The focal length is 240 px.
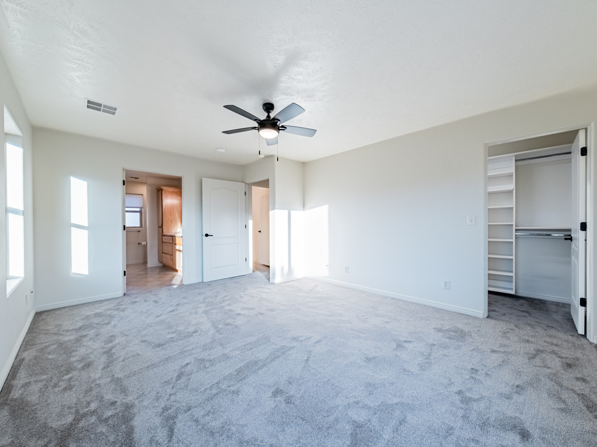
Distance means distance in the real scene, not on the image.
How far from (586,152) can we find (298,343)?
11.1 ft

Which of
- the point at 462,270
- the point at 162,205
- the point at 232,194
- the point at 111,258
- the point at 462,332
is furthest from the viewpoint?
the point at 162,205

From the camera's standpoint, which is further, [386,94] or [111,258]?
[111,258]

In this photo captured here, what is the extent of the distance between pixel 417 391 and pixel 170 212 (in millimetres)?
6544

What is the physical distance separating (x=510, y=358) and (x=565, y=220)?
276cm

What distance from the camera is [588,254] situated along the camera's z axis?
232 centimetres

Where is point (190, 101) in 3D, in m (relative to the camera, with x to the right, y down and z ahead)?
(-1.15, -1.31, 2.64)

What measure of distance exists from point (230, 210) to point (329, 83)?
358cm

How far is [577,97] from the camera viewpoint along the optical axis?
2357 mm

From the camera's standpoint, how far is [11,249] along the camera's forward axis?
2.62 metres

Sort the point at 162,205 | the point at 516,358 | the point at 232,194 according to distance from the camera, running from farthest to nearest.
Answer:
the point at 162,205 → the point at 232,194 → the point at 516,358

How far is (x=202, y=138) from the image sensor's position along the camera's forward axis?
3.76 metres

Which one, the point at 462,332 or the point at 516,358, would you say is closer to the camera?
the point at 516,358

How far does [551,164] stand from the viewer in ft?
11.7

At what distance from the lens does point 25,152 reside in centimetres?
292

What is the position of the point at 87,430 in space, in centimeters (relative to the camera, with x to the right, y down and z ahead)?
(-119, 117, 140)

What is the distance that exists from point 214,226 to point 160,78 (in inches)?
123

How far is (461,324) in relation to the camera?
2.74 metres

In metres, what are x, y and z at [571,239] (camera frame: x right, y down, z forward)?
(3.32, 0.20, 2.93)

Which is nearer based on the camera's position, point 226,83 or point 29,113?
point 226,83

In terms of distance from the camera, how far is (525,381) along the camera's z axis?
176 centimetres

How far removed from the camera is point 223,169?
526 cm

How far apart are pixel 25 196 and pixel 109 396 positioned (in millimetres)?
2713
